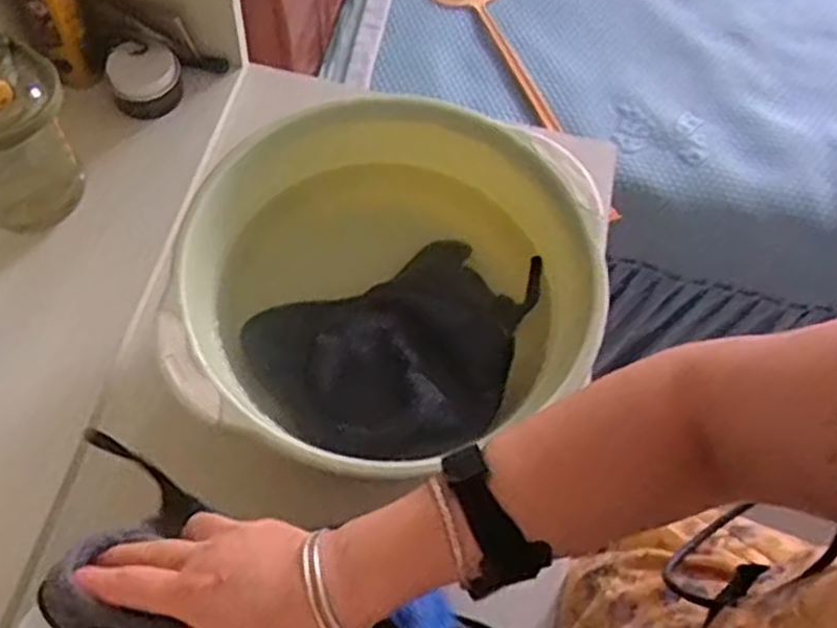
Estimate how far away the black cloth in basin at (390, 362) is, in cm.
62.4
